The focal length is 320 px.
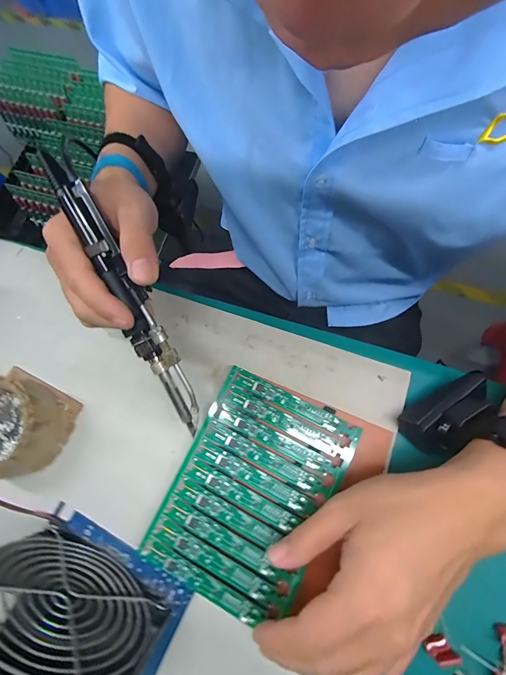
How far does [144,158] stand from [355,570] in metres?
0.36

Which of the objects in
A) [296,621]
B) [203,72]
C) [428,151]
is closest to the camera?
[296,621]

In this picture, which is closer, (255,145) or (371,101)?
(371,101)

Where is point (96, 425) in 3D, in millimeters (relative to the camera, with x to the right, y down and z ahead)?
(-142, 81, 291)

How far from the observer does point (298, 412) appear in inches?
10.67

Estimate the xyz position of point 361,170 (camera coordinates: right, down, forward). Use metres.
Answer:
(0.090, -0.140, 0.265)

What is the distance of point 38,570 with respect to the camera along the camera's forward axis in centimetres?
21.2

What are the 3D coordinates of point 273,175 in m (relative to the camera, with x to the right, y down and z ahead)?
(0.020, -0.157, 0.307)

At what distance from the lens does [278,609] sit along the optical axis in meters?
0.24

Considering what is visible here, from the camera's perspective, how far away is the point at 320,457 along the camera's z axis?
26.0 cm

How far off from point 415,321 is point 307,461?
347mm

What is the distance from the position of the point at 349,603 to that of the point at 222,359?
19.6 cm

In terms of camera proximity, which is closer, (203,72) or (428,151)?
(428,151)

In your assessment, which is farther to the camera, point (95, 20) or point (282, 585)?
point (95, 20)

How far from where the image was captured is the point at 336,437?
263mm

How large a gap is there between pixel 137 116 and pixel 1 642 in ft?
1.45

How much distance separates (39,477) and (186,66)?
14.42 inches

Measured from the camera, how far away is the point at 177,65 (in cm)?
25.0

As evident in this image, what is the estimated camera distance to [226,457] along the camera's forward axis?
0.872 ft

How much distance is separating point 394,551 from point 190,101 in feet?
1.19

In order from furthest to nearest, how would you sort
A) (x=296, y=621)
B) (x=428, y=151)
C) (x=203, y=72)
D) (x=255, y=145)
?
1. (x=255, y=145)
2. (x=203, y=72)
3. (x=428, y=151)
4. (x=296, y=621)

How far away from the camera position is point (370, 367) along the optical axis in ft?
0.95

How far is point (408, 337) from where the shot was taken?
0.50 m
